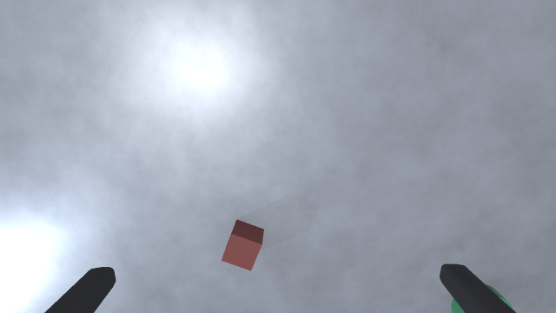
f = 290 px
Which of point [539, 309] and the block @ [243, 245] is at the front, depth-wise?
block @ [243, 245]
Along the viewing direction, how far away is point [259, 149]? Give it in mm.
290
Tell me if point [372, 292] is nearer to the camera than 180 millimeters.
No.
